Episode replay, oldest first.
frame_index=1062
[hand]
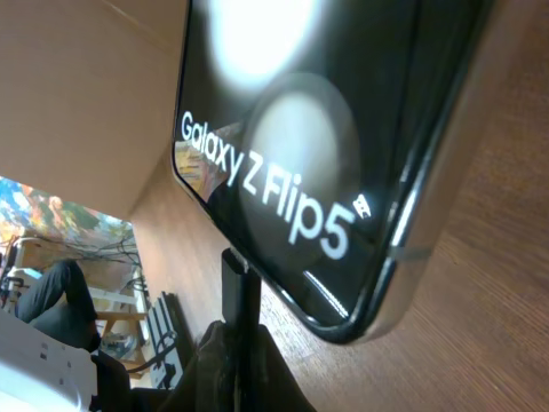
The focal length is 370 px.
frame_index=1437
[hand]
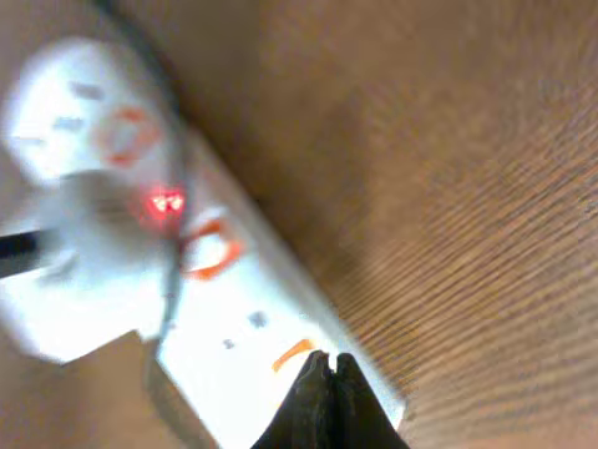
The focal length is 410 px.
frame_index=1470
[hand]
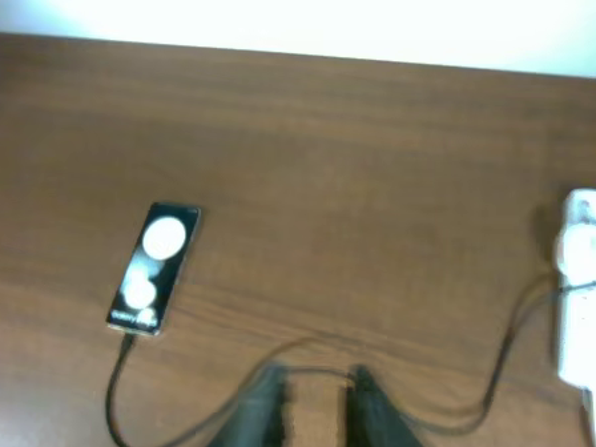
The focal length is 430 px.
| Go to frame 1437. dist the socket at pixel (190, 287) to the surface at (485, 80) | 0.12m |
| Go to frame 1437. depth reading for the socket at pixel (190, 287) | 0.16m |
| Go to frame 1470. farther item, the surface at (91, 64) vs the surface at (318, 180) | The surface at (91, 64) |
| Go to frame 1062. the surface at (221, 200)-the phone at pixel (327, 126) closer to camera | The phone at pixel (327, 126) |
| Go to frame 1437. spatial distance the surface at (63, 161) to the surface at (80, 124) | 0.02m |
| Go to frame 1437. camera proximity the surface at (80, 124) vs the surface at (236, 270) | The surface at (236, 270) |
